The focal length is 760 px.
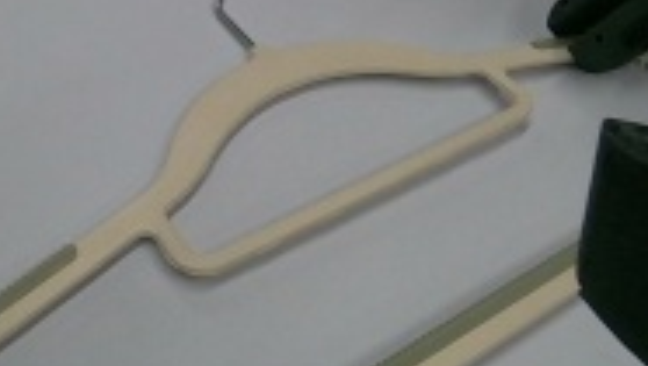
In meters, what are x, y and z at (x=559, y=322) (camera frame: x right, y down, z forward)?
(0.067, 0.040, 0.247)

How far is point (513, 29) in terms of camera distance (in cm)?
33.4

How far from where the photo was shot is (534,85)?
1.034ft

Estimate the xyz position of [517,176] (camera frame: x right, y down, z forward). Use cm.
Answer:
(6.5, -0.3, 28.2)

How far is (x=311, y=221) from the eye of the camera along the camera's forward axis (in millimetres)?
246

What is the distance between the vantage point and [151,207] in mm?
234

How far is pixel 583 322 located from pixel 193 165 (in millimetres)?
126

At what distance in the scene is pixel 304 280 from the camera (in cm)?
23.2

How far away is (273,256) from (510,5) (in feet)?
0.578

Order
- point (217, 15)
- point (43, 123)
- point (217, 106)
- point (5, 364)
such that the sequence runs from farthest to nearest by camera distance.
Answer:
point (217, 15) > point (217, 106) > point (43, 123) > point (5, 364)

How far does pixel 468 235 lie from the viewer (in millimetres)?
259

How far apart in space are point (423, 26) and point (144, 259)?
0.163 metres

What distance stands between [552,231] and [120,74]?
6.12 inches

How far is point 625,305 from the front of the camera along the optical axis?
3.83 inches

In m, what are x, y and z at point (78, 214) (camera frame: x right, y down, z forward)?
(-0.075, 0.010, 0.225)

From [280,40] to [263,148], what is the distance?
0.190ft

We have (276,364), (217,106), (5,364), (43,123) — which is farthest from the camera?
(217,106)

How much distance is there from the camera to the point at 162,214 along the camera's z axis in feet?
0.764

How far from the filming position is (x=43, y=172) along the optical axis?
9.09 inches

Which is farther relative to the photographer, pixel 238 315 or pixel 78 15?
pixel 78 15

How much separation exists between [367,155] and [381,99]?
0.097 ft

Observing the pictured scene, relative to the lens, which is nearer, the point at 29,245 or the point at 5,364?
the point at 5,364

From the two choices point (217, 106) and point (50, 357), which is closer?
point (50, 357)
